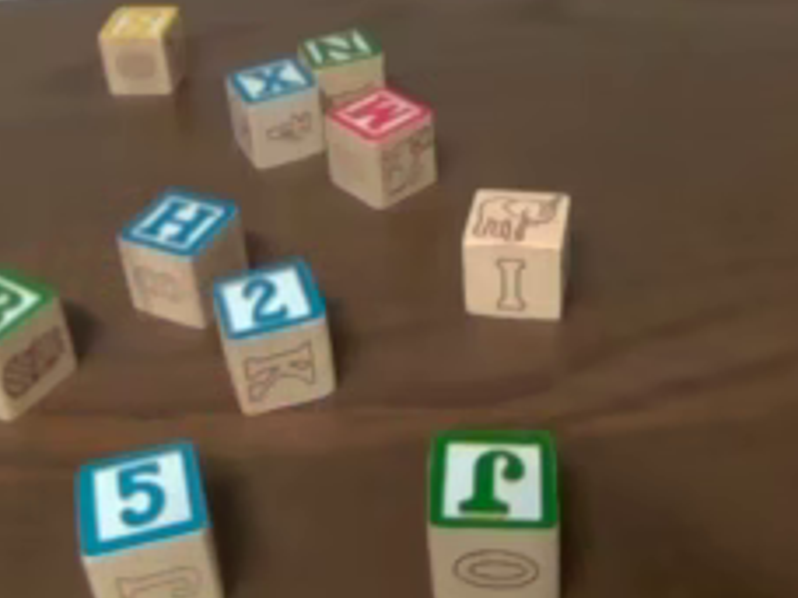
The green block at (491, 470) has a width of 0.03 m.
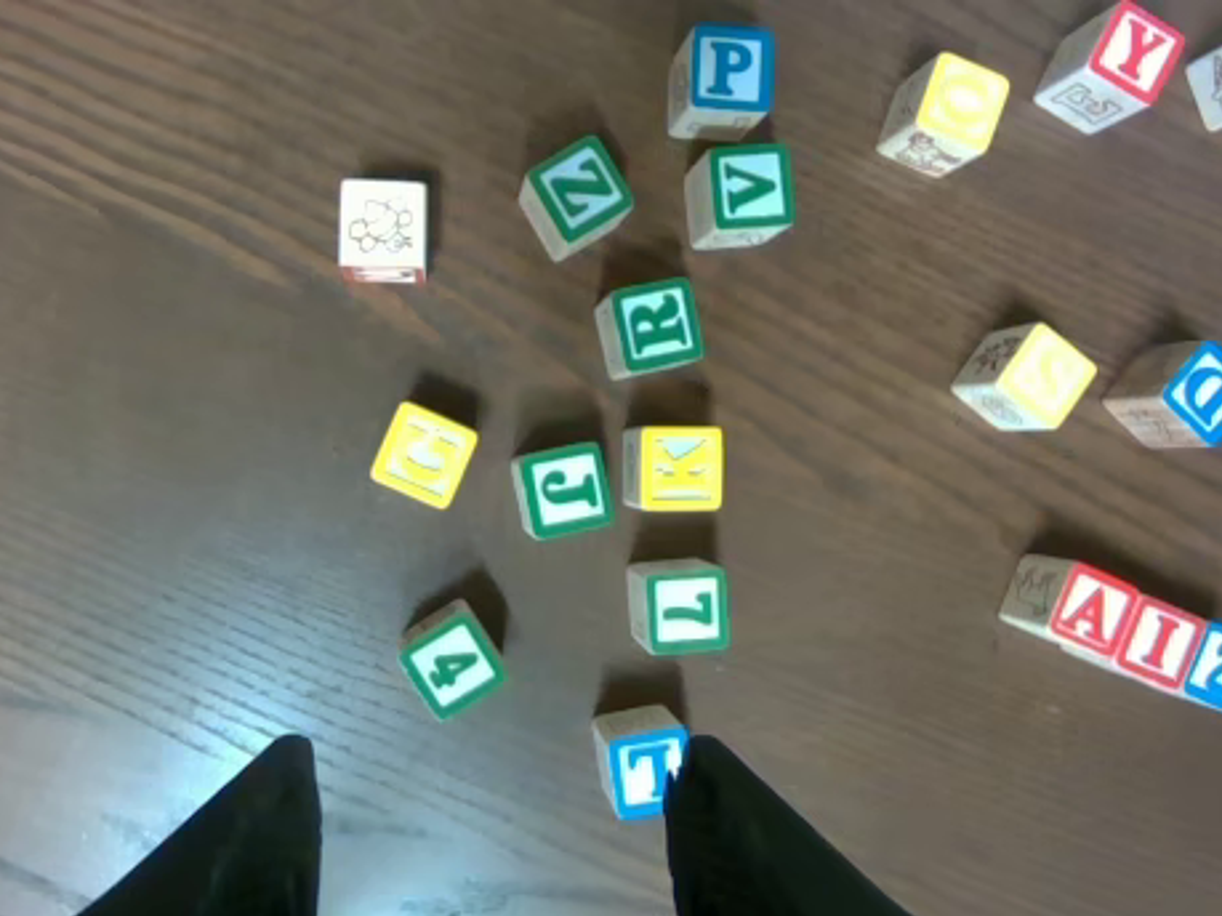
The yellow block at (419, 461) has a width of 0.03 m.
